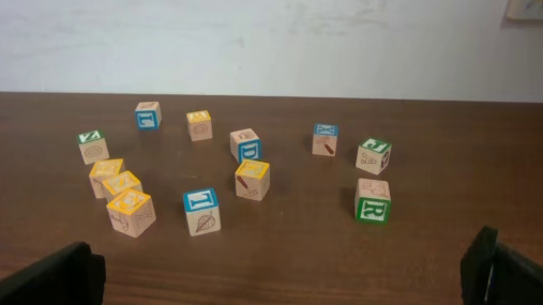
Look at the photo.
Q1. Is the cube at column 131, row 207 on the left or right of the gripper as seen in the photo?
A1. left

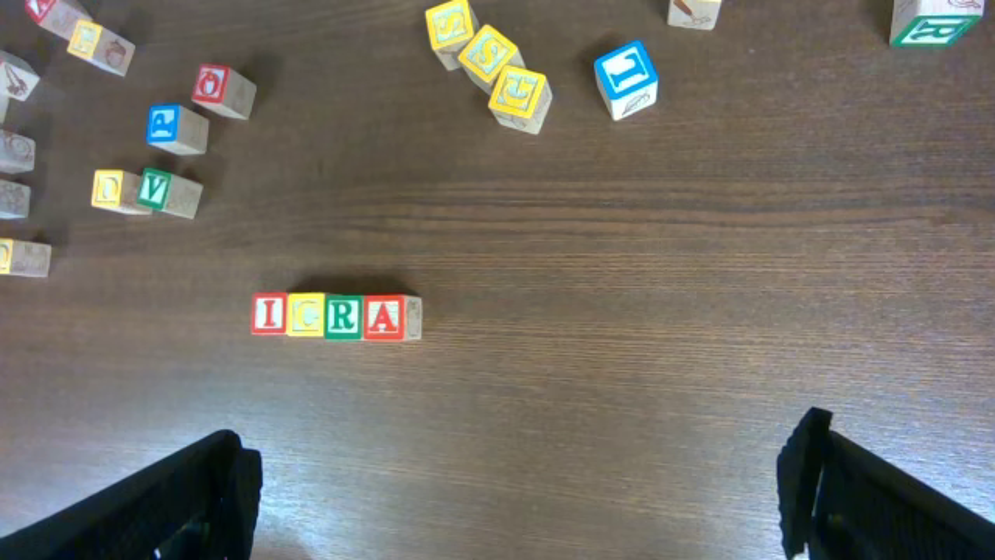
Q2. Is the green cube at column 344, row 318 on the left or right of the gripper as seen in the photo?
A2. left

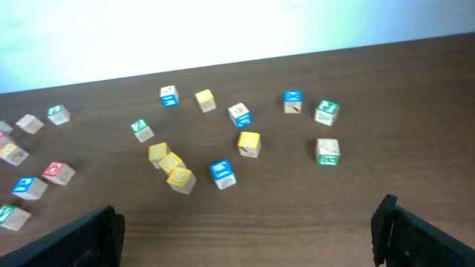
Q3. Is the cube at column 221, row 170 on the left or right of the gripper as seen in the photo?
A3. left

